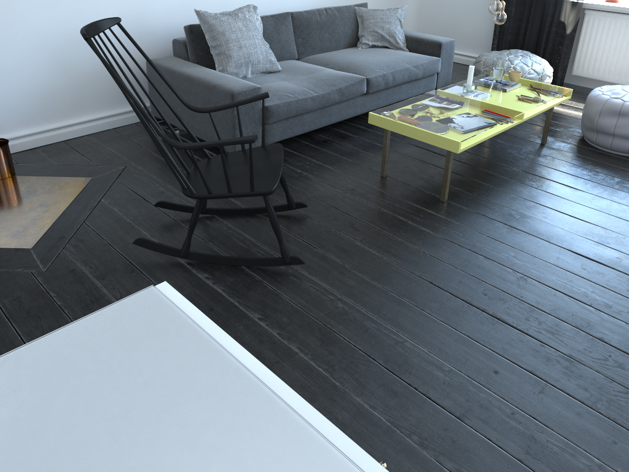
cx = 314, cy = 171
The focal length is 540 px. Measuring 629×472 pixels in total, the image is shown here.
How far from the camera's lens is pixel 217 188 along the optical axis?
2310 mm

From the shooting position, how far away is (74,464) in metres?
8.58

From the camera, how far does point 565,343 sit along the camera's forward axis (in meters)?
2.01

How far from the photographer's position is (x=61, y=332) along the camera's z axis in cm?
957

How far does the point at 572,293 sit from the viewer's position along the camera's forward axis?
7.47 feet

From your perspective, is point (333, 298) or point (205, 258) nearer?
point (333, 298)

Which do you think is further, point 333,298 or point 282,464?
point 282,464

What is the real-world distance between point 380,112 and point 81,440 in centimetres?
866

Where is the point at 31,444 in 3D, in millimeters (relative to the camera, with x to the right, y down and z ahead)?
(-4515, 4357, 8633)

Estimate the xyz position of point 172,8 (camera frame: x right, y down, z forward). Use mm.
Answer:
(-1033, -1186, 3948)

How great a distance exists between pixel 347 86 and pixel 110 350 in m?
7.88

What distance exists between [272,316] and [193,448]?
26.2 ft

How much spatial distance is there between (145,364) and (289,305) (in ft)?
27.5

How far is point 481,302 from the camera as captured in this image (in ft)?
7.26

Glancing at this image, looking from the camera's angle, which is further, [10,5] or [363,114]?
[363,114]

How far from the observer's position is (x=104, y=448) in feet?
28.8

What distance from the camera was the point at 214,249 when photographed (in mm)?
2519

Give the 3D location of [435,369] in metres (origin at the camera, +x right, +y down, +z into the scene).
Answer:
(0.42, 0.69, 1.88)

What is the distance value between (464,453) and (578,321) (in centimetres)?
84

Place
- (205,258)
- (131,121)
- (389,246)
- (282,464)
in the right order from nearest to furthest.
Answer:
(205,258) → (389,246) → (131,121) → (282,464)

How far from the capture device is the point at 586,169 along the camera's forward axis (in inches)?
135

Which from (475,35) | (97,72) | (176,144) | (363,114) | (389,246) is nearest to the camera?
(176,144)

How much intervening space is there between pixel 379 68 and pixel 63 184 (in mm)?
2330
